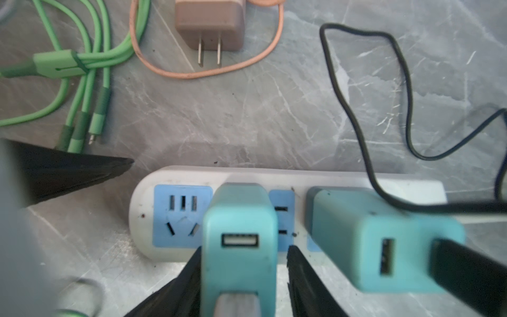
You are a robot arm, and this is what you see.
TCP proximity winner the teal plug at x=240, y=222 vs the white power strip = The teal plug.
